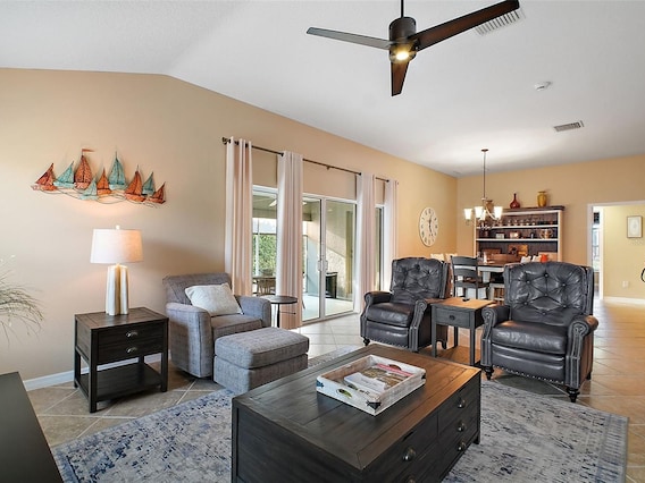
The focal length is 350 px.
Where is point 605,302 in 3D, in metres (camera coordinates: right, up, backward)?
(6.39, -1.37, -8.30)

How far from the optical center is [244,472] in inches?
65.3

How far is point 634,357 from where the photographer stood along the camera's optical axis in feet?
13.8

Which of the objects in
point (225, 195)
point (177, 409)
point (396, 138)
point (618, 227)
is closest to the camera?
point (177, 409)

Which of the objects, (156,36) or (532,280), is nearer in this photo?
(156,36)

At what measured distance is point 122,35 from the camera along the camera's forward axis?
284cm

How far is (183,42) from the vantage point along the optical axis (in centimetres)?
312

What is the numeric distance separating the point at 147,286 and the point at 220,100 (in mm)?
2359

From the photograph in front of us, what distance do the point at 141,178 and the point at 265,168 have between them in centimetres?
168

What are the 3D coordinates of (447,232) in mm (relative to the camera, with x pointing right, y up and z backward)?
(3141, 215, -9057)

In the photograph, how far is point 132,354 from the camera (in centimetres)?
277

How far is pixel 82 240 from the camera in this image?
10.6 feet

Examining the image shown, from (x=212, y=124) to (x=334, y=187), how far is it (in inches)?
92.9

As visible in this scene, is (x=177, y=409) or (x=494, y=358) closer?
(x=177, y=409)

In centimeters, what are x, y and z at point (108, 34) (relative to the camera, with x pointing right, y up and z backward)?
(-173, 167, -279)

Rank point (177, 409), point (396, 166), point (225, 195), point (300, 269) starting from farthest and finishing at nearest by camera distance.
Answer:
point (396, 166)
point (300, 269)
point (225, 195)
point (177, 409)

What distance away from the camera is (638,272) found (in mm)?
8297

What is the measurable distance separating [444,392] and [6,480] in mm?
1868

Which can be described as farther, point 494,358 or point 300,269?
point 300,269

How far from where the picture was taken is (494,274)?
740cm

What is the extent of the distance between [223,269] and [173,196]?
1035mm

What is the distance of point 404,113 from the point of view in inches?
192

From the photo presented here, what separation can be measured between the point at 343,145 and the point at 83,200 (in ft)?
13.2
